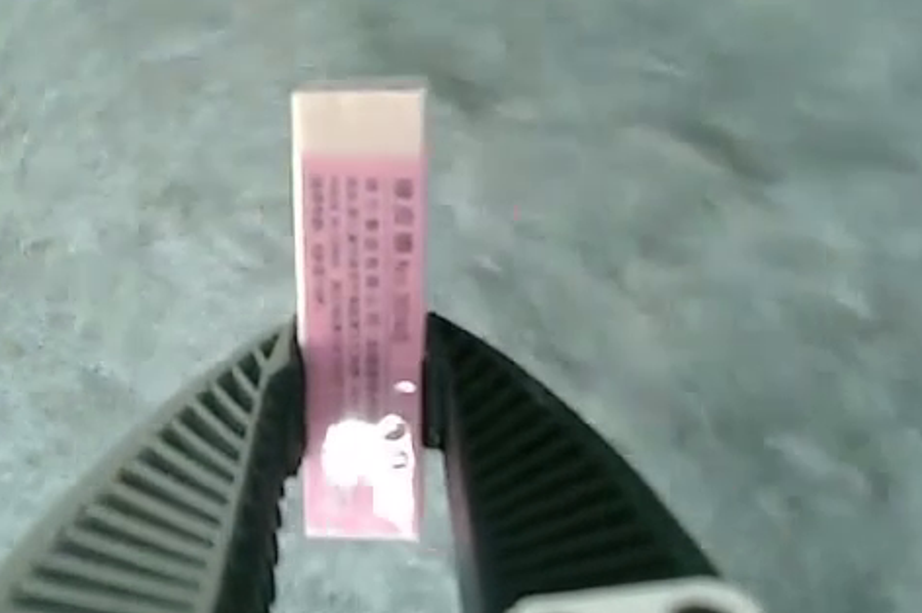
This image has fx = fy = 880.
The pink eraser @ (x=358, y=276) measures 1.8 cm across.
